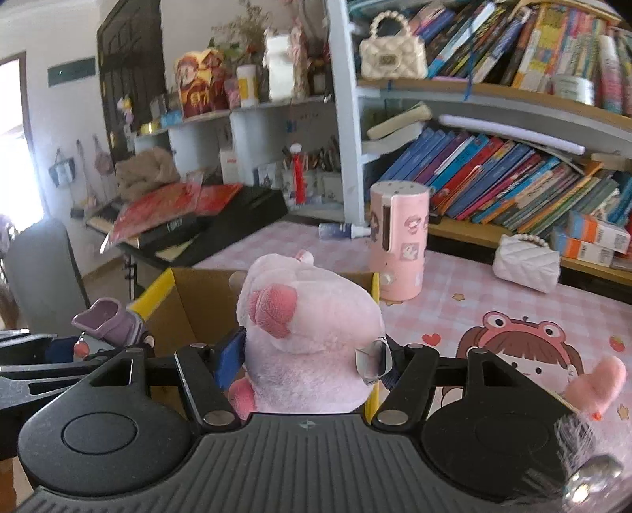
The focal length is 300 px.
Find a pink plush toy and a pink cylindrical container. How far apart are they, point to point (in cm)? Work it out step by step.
Pink plush toy: at (312, 328), depth ~ 10.1 cm
Pink cylindrical container: at (399, 241), depth ~ 36.8 cm
Offset across the image ~ 12.8 cm
Depth offset = 36.8 - 10.1 = 26.7 cm
Distance = sqrt(offset across the image**2 + depth offset**2) = sqrt(12.8**2 + 26.7**2) = 29.6 cm
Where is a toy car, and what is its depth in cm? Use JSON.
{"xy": [109, 322], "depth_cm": 14.6}
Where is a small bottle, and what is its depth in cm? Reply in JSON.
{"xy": [342, 231], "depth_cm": 59.9}
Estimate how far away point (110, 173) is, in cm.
201.6
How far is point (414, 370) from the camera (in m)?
0.078
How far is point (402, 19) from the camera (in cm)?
37.7
